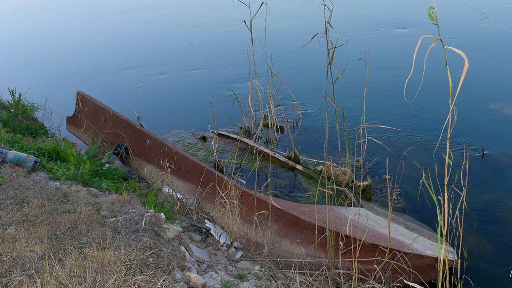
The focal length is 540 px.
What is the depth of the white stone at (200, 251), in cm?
270.1
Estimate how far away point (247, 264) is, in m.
2.754
